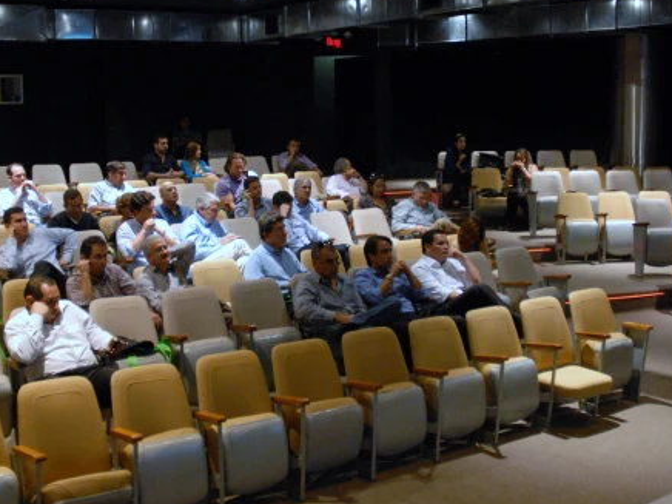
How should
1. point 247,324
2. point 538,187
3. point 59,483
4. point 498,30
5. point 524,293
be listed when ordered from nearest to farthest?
point 59,483
point 247,324
point 524,293
point 538,187
point 498,30

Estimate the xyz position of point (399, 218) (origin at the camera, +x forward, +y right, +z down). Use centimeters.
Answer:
(941, 63, -33)

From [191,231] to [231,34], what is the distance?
26.6 feet

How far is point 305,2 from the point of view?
13945 millimetres

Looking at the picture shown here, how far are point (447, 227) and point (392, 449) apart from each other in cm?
248

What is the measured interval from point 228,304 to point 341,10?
302 inches

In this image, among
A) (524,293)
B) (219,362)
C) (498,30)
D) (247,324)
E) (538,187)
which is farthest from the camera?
(498,30)

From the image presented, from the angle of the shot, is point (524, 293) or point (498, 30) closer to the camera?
point (524, 293)

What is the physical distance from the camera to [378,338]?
17.6ft

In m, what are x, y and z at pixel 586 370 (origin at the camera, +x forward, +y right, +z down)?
(6.04, 1.58, 0.75)

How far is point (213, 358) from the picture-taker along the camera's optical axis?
4.80 m

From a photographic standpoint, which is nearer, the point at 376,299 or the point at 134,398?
the point at 134,398

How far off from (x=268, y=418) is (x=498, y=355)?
1704 millimetres

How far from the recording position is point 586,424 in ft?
19.6

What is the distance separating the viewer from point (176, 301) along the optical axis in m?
5.78

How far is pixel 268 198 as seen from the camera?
987cm

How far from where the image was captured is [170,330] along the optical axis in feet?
18.7

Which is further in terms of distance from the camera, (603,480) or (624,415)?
(624,415)

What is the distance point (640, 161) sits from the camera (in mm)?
12199

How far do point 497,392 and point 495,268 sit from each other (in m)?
2.40

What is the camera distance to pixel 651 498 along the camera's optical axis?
15.6ft

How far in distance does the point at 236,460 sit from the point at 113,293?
1915 mm

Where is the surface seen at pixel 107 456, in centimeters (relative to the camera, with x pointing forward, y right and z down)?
(432, -103, 93)
